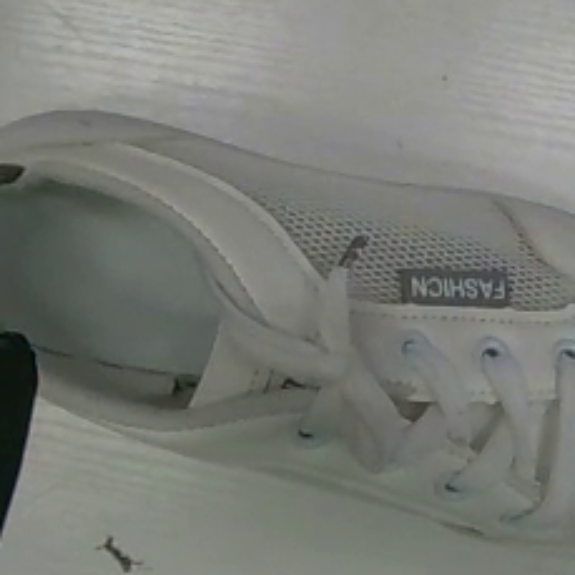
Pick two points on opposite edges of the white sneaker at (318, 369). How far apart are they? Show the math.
Actual size ≈ 7.7 cm
Edges: (290, 477), (370, 181)
Size in the image = √((370 − 290)² + (477 − 181)²) = 307 px
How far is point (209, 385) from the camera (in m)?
0.217
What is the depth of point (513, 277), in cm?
24.2
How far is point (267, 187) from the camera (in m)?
0.237
